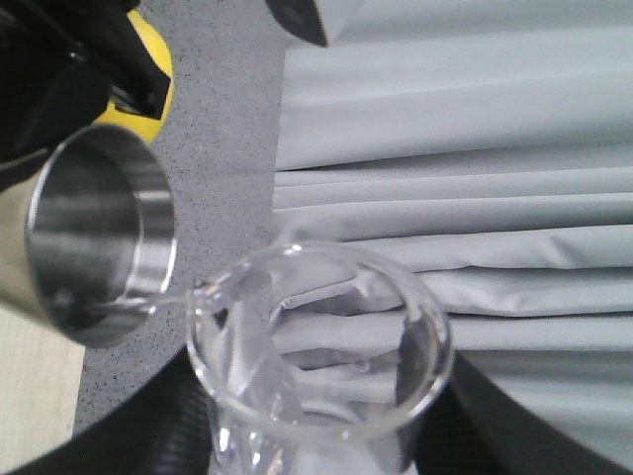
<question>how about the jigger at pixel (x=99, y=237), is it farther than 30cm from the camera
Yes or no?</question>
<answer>no</answer>
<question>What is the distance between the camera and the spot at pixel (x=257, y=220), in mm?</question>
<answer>about 599mm</answer>
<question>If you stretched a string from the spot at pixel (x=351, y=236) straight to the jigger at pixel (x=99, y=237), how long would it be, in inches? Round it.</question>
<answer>about 20in</answer>
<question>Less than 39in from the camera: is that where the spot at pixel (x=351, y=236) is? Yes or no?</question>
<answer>yes</answer>
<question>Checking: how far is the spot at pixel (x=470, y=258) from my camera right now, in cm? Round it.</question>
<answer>about 54cm</answer>
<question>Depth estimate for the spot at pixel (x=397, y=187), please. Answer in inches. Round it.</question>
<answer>about 24in</answer>
